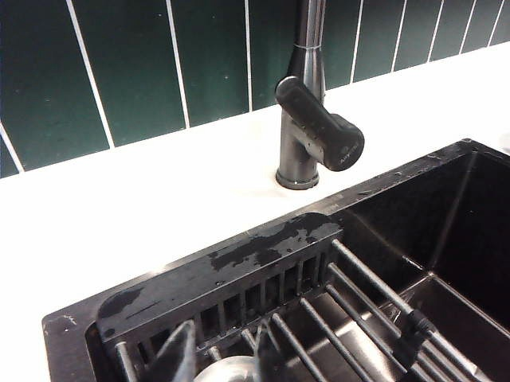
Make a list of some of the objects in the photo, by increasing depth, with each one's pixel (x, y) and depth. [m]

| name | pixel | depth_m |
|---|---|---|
| black kitchen faucet | [311, 134] | 0.284 |
| black sink | [435, 227] | 0.483 |

